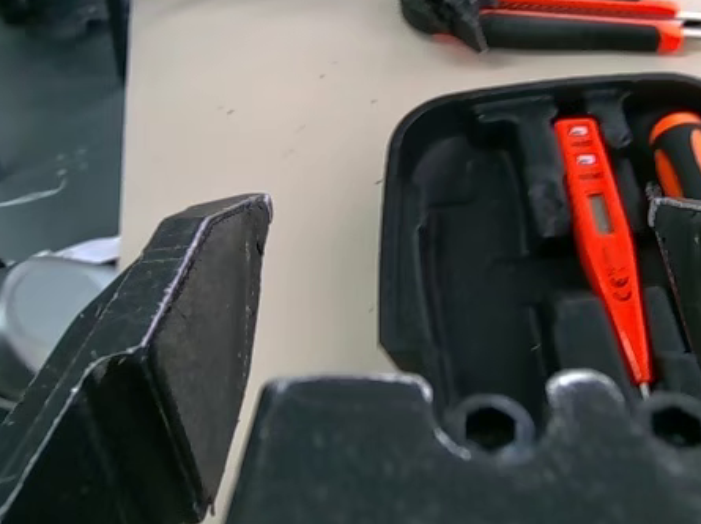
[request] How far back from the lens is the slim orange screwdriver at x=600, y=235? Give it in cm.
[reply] 21.8 centimetres.
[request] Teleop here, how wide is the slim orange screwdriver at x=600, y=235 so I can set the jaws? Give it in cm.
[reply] 1.9 centimetres.
